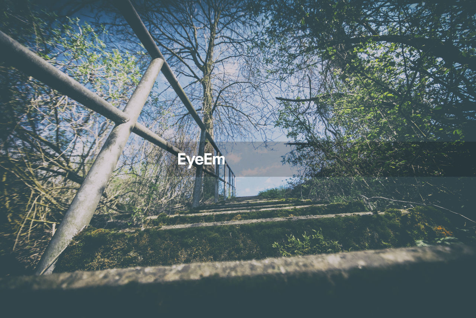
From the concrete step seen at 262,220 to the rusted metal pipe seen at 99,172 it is 67.7 cm.
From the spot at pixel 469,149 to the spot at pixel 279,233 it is 107.2 cm.
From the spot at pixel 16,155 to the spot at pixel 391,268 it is 123.9 cm.
